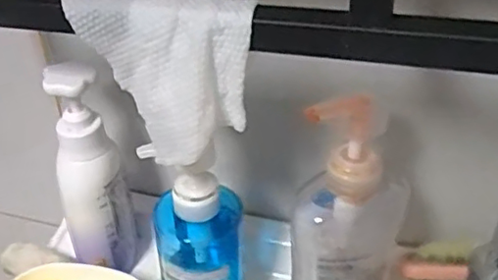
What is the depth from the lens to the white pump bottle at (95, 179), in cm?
53.6
